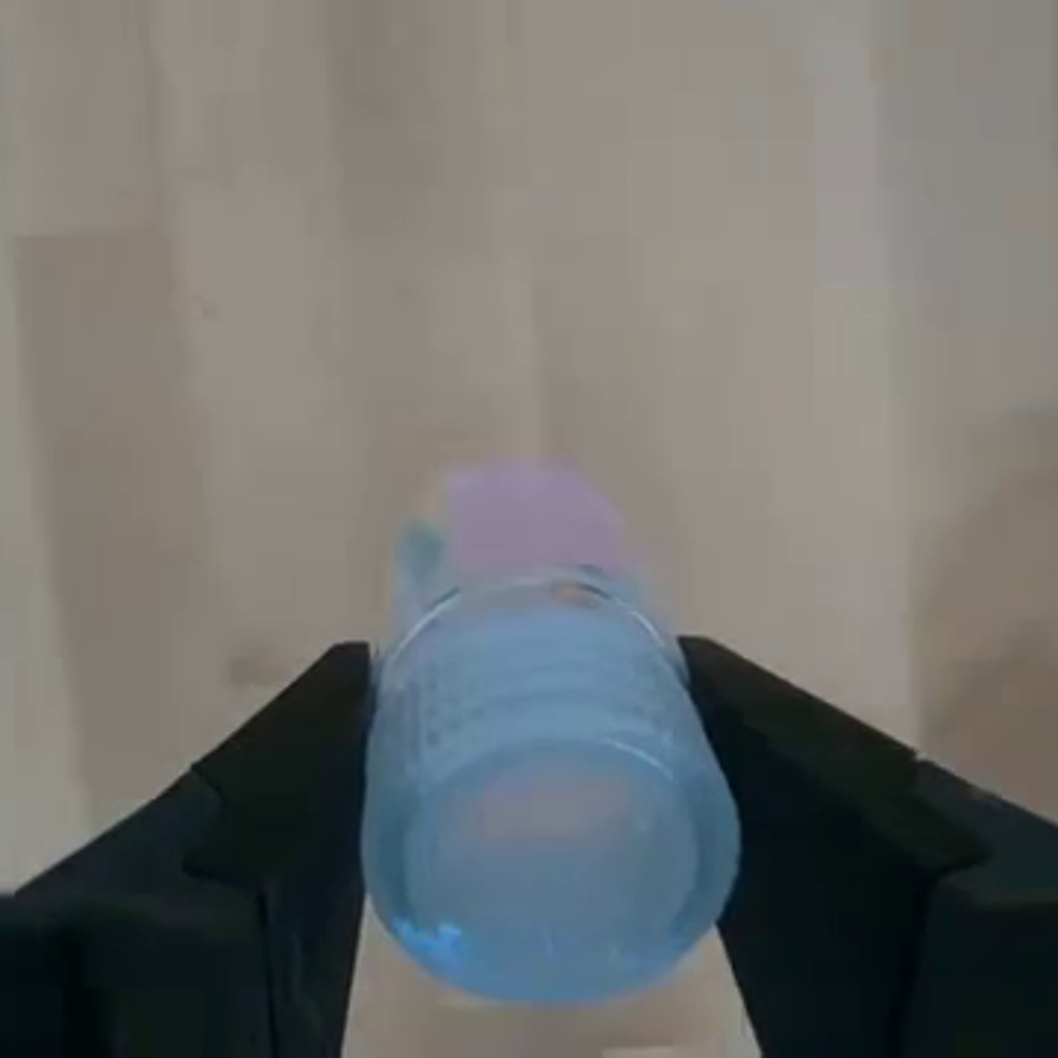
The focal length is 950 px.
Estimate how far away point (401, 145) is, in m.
0.255
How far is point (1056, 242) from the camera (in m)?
0.246
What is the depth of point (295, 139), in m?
0.257
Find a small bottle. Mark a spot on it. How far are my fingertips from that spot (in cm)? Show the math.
Where the fingertips would meet: at (519, 685), depth ≈ 10.9 cm
Small bottle: at (551, 812), depth ≈ 7.7 cm
Ahead = object depth - fingertip depth = 7.7 - 10.9 = -3.2 cm
Right of the fingertips ≈ -0.1 cm
Down from the fingertips ≈ 0.5 cm
Total distance = √(ahead² + right² + down²) = √((-3.2)² + (-0.1)² + 0.5²) = 3.2 cm
